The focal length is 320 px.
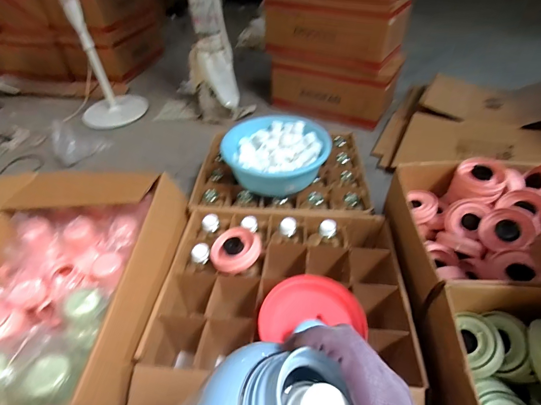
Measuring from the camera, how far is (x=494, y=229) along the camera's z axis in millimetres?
892

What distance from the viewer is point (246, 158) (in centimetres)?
111.2

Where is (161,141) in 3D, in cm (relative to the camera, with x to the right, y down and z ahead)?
(-63.0, -35.0, 182.1)

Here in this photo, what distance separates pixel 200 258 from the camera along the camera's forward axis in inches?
34.55

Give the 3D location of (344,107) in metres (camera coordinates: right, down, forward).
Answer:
(0.446, -0.574, 1.918)

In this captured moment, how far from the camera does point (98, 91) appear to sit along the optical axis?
2042 millimetres

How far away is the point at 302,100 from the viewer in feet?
6.526

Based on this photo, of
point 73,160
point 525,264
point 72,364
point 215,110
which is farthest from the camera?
point 215,110

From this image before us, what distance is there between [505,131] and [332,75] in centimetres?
93.5

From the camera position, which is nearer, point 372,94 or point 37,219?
point 37,219

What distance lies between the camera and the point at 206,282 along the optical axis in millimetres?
945

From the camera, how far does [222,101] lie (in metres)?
1.836

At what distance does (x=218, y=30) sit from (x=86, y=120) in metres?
0.954

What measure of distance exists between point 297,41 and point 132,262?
1524 millimetres

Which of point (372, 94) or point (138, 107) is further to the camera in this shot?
point (138, 107)

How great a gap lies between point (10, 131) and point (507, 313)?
7.651ft

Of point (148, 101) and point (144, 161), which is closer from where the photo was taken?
point (144, 161)

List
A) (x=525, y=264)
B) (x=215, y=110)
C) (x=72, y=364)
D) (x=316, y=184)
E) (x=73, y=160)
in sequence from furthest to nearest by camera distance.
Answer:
(x=215, y=110)
(x=73, y=160)
(x=316, y=184)
(x=525, y=264)
(x=72, y=364)

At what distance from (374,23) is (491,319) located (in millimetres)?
1457

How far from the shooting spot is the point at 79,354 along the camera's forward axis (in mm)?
674

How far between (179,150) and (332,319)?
133.6 centimetres

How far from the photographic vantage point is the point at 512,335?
673mm

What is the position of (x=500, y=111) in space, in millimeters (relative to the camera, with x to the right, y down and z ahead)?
(1315, -519, 1807)
